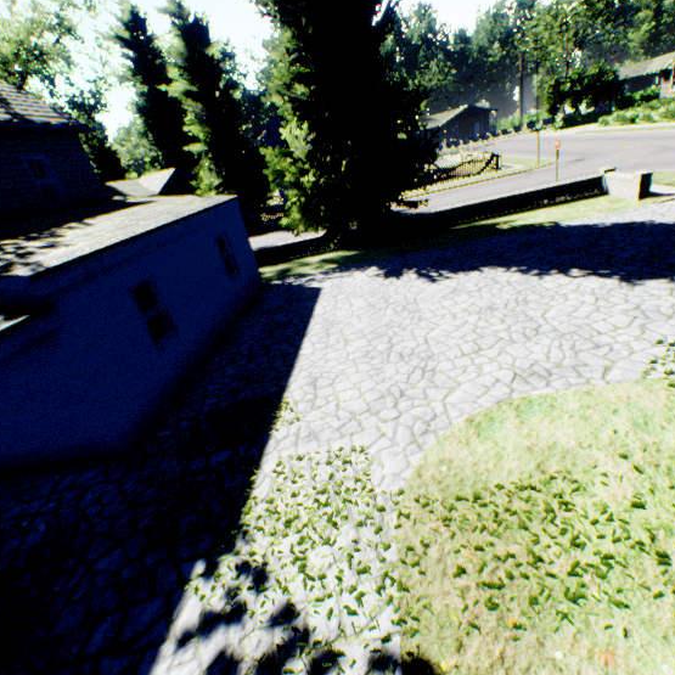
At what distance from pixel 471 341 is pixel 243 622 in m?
6.28

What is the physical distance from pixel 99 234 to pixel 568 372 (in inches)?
385

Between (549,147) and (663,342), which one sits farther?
(549,147)

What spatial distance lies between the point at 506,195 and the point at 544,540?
1649 centimetres

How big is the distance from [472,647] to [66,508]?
247 inches

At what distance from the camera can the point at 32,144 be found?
1248 centimetres

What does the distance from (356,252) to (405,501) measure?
13.8m

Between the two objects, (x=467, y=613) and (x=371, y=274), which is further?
(x=371, y=274)

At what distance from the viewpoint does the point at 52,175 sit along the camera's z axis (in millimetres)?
13082

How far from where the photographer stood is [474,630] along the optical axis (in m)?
3.46

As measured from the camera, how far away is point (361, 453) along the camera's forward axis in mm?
5863

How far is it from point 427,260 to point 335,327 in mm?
5401

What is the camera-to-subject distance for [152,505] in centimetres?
589

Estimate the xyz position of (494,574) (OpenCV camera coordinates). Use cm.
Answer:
(158, 239, 386)

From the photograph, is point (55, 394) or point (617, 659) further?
point (55, 394)

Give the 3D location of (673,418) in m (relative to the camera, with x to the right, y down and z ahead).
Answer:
(4.46, 1.09, 5.09)

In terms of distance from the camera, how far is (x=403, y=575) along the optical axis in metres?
4.06

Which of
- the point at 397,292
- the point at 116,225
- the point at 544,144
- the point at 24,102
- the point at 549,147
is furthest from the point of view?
the point at 544,144

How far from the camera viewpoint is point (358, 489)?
5241 mm

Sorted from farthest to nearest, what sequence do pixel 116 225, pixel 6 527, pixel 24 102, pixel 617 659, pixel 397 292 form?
pixel 24 102 > pixel 397 292 > pixel 116 225 > pixel 6 527 > pixel 617 659

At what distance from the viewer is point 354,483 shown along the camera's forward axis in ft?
17.6

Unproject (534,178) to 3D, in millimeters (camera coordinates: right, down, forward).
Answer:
(12336, -9920, 24353)

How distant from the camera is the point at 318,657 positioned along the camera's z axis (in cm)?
356
